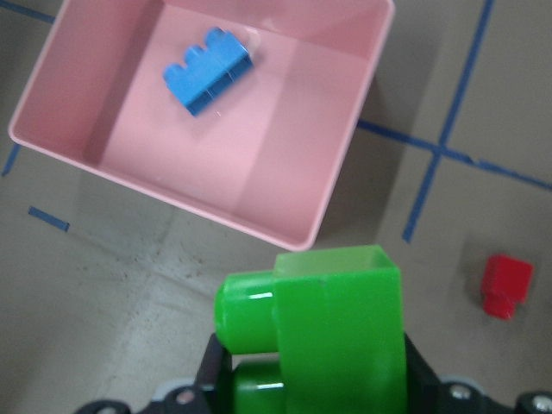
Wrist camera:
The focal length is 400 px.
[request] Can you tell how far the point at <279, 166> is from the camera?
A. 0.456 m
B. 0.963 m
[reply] A
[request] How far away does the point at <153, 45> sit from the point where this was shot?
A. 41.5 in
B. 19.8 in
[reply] B
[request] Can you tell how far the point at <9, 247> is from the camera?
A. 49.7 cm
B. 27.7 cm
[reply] A
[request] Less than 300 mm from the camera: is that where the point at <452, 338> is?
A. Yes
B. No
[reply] B
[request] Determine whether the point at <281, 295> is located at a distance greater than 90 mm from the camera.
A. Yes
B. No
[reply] A
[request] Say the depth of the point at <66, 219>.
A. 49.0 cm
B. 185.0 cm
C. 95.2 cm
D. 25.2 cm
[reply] A
